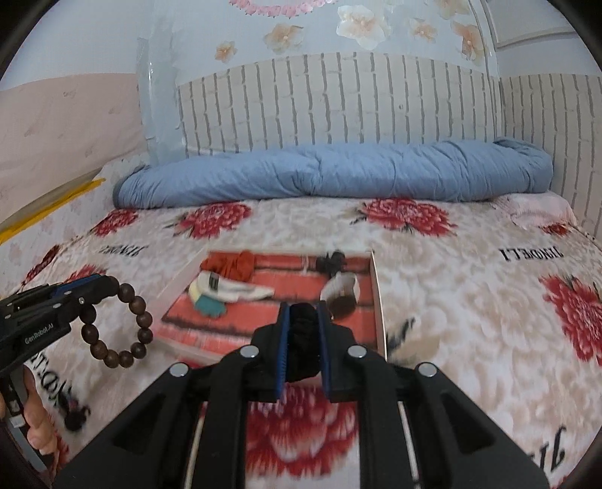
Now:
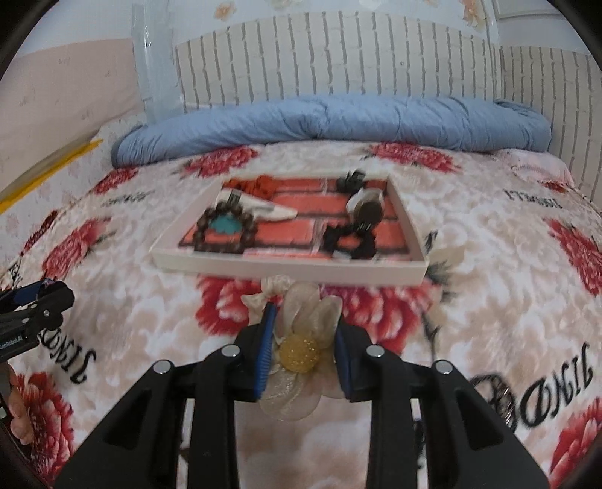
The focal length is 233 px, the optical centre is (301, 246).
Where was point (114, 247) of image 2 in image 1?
[107, 307]
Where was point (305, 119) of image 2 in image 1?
[298, 176]
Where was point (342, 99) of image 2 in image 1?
[338, 151]
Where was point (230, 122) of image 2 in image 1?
[224, 176]
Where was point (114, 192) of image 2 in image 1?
[113, 237]
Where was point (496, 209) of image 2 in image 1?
[487, 280]
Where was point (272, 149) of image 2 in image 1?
[264, 208]
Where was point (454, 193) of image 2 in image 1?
[442, 267]
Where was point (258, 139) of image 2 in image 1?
[252, 195]
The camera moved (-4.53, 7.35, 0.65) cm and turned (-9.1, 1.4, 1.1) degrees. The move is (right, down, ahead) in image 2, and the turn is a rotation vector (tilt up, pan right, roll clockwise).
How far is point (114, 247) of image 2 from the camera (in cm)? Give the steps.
Match in image 1: (107, 307)
Lens distortion: too large to triangulate
Estimated depth ≈ 32.7 cm
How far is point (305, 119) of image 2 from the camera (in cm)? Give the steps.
Match in image 1: (298, 176)
Lens distortion: too large to triangulate
Estimated depth ≈ 68.0 cm
